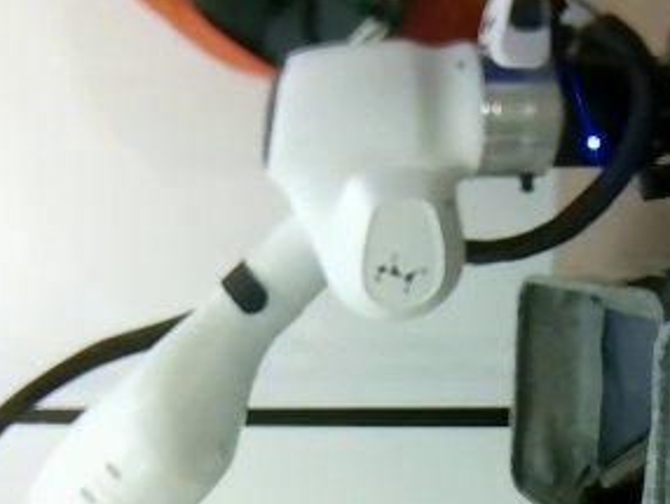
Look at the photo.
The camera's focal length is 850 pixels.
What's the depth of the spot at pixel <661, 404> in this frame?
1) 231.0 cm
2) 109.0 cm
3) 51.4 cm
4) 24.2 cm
3
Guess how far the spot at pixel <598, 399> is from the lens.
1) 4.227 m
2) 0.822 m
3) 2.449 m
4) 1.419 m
2
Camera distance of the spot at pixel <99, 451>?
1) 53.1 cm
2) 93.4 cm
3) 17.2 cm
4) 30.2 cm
1
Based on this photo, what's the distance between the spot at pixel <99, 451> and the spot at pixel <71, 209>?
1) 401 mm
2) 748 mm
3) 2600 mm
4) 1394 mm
2
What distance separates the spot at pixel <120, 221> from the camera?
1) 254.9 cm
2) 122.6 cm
2
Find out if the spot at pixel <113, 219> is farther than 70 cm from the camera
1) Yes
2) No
1
